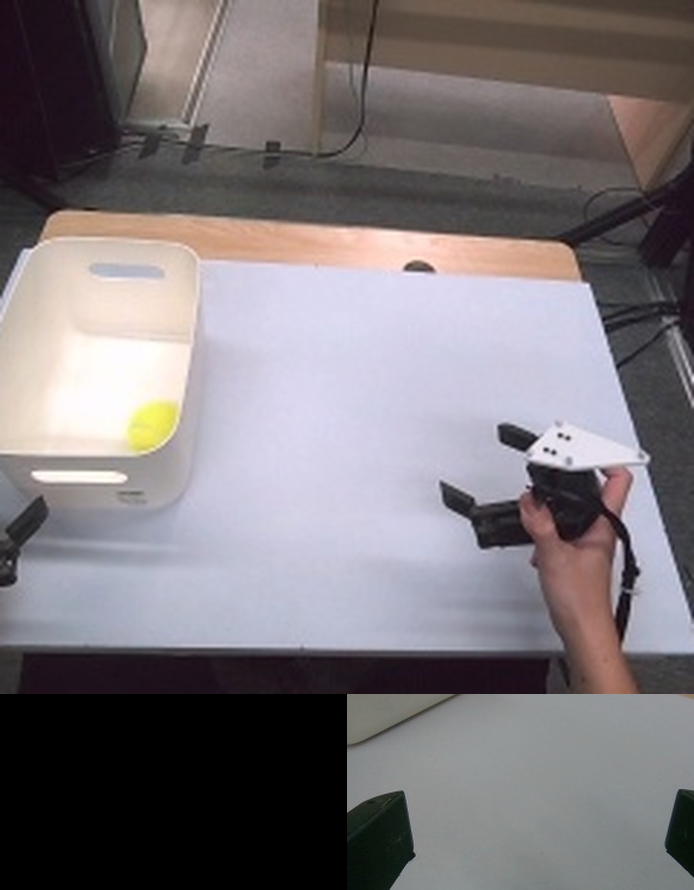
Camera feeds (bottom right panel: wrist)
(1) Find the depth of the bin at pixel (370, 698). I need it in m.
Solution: Roughly 0.29 m from the viewpoint.
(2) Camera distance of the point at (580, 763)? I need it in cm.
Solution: Maybe 27 cm.
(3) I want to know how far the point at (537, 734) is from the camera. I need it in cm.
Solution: About 31 cm.
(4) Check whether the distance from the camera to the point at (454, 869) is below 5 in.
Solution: No
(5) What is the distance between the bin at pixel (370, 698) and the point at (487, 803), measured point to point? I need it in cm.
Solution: Somewhere around 19 cm.
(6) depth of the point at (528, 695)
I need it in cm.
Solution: Looks like 38 cm.
